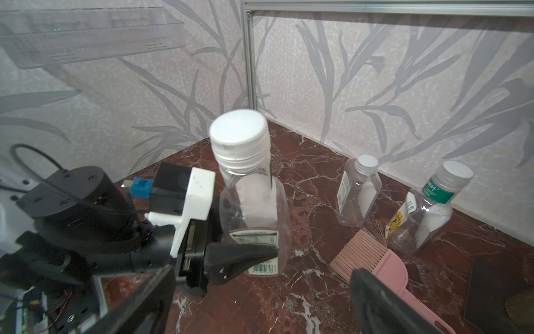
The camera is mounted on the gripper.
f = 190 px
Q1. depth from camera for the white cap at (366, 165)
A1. Looks like 370mm.

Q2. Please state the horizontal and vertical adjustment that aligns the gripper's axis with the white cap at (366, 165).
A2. To center the white cap at (366, 165) on the tool axis, the gripper moves 205mm to the right and 72mm down.

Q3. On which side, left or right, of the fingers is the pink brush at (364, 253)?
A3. Confirmed: right.

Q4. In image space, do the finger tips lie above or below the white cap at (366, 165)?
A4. In the frame, the finger tips are below the white cap at (366, 165).

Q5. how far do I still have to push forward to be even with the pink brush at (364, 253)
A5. Something like 225mm.

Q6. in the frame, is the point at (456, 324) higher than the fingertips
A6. No.

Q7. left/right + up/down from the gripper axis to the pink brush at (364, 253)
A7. Move the gripper 221mm to the right and 245mm down.

